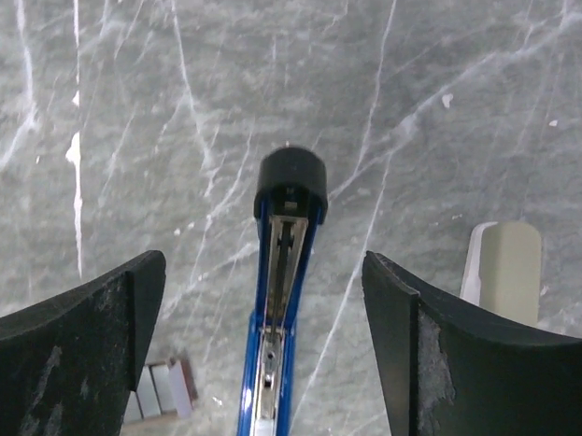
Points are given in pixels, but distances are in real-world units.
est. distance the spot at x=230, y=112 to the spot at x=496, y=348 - 250 mm
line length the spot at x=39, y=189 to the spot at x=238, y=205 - 140 mm
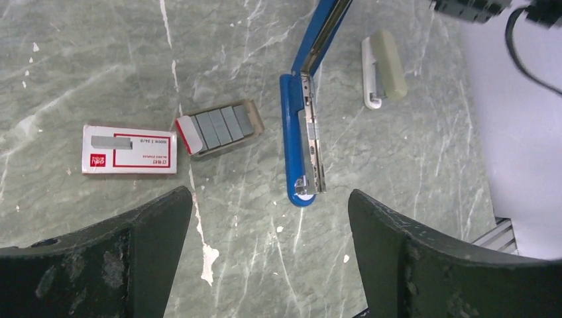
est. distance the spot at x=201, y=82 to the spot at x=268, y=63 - 85 mm
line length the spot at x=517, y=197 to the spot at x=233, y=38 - 667 mm
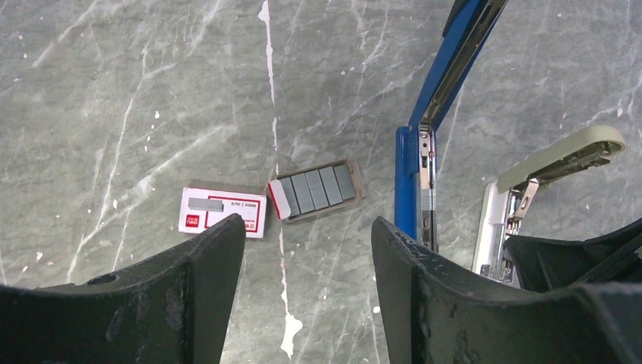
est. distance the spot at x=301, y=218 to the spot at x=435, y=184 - 125 mm
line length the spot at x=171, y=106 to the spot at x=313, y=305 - 217 mm
